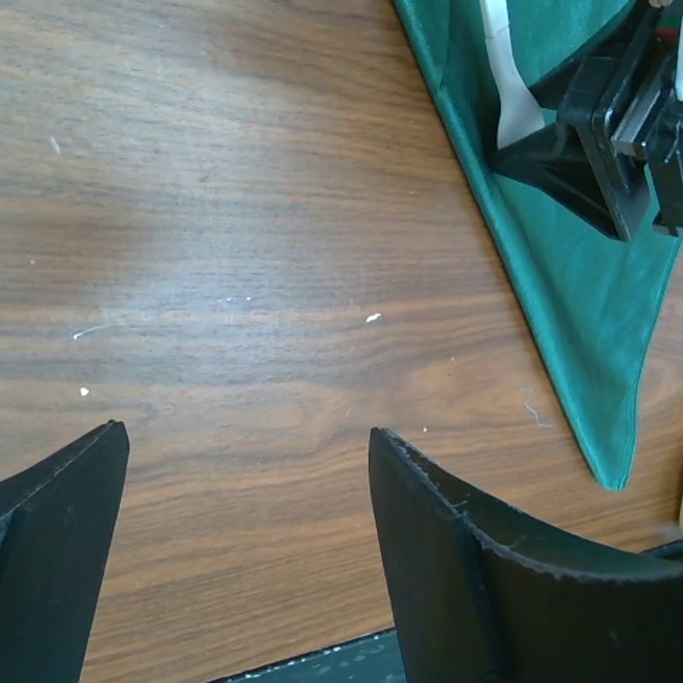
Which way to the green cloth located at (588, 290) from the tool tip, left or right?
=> Confirmed: right.
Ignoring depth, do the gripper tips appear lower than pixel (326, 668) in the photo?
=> No.
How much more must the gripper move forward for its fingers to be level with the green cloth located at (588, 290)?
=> 186 mm in the pointing direction.
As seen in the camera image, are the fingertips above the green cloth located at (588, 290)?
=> No.
